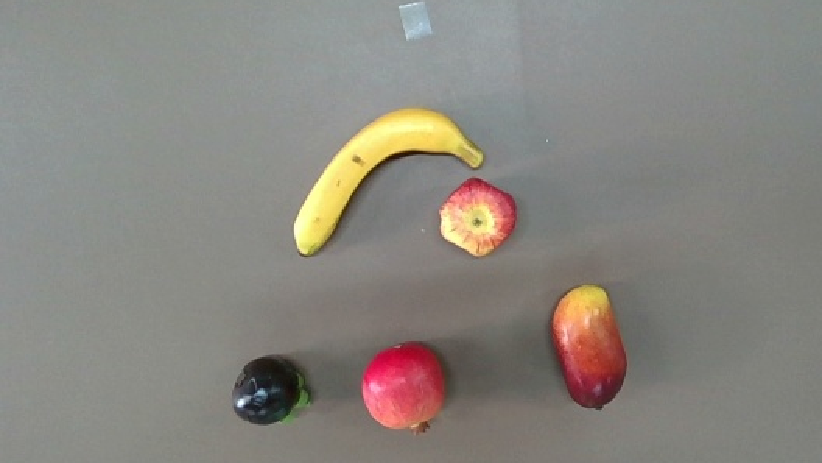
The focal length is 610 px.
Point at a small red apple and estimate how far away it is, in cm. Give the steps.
Position in the image: (478, 217)
Opposite edges: (446, 200), (509, 234)
Size in pixels = √((509 - 446)² + (234 - 200)²) = 72 px
Physical size ≈ 6.2 cm
Distance from the camera = focal length · physical size / size in pixels = 610 · 6.2 / 72 = 52.5 cm
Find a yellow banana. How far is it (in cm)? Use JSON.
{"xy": [354, 166], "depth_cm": 52.9}
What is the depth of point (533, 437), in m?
0.636
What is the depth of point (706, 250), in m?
0.601
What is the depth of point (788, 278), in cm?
61.2
